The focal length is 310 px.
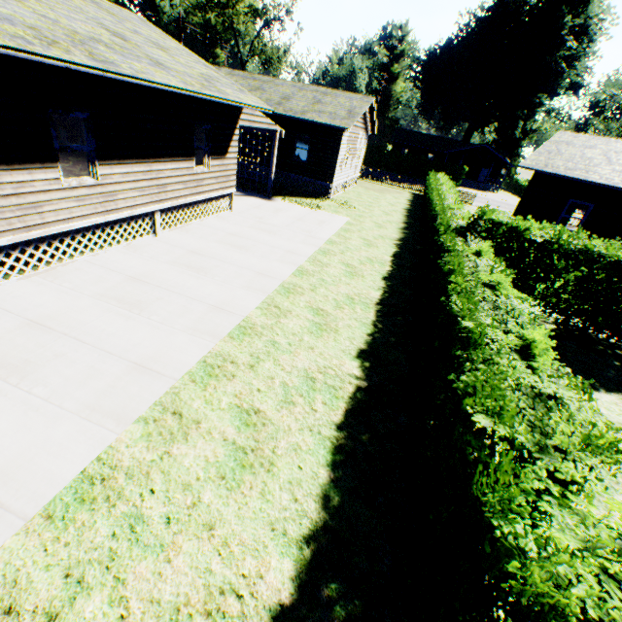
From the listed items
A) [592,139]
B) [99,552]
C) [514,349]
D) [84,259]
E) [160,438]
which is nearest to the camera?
[99,552]

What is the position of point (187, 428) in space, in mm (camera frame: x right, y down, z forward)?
(-1931, 1825, 4848)

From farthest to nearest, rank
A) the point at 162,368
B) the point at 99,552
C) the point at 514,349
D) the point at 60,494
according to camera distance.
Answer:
1. the point at 162,368
2. the point at 514,349
3. the point at 60,494
4. the point at 99,552

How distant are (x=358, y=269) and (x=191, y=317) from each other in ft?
21.8

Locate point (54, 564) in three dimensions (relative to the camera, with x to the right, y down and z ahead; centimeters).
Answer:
(-267, 264, 324)

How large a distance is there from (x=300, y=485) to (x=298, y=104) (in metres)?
22.9

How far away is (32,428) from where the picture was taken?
4391 millimetres

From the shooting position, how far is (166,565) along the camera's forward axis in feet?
11.2

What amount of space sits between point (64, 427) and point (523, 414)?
242 inches

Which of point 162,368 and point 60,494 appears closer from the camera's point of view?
point 60,494

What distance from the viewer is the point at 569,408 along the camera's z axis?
367cm

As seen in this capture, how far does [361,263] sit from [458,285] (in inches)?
232

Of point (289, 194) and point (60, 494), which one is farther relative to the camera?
point (289, 194)

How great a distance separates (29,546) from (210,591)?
1.99m

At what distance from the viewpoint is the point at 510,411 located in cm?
329

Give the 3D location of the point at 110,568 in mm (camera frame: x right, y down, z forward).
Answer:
(-2126, 2723, 3295)

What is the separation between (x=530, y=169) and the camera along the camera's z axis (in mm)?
15383

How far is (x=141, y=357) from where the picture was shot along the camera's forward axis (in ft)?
19.4

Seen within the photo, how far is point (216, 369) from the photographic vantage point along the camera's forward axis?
602 cm

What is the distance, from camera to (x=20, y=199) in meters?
6.69

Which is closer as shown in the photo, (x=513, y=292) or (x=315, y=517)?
(x=315, y=517)

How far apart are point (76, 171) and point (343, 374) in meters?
13.4

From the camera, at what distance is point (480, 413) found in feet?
11.9
